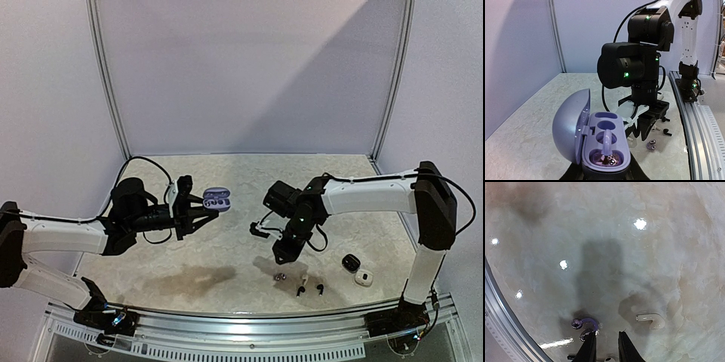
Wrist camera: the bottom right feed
- hand lateral shift for the white earbud near (650, 319): Right: 5 centimeters.
- remaining stroke from the gripper tips to the white earbud near (650, 319): 3 centimeters.
